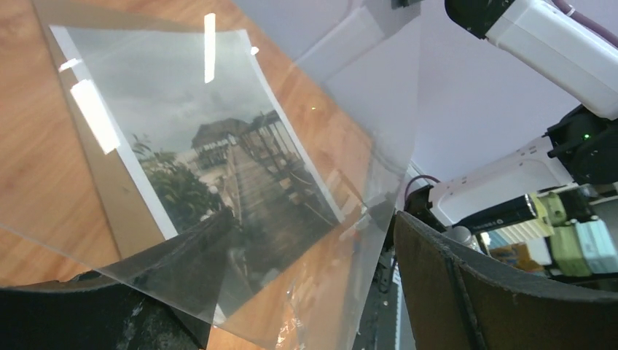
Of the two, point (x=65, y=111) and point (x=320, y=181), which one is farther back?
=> point (x=320, y=181)
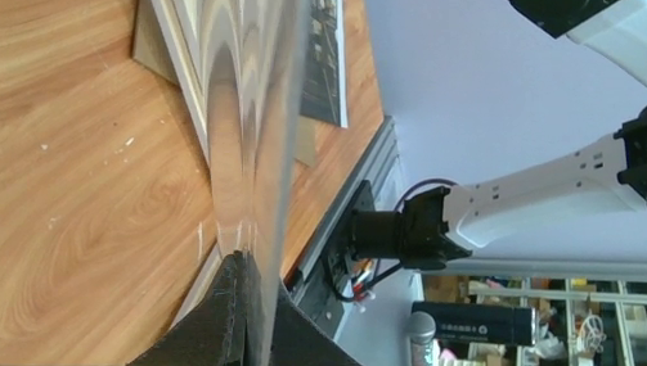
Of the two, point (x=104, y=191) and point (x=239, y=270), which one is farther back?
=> point (x=104, y=191)
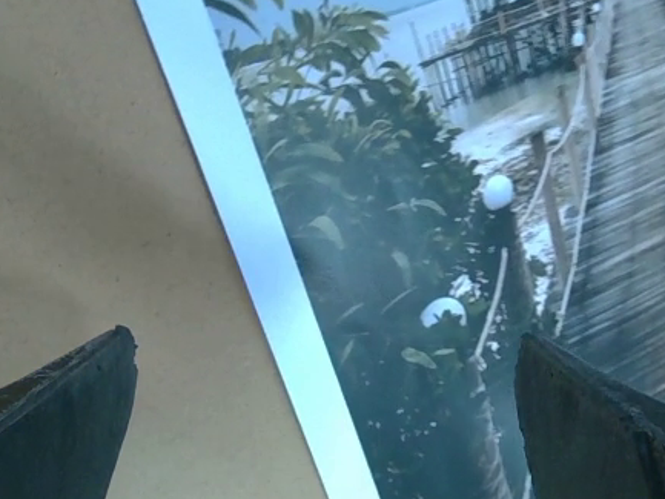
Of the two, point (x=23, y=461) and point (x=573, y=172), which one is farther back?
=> point (x=573, y=172)
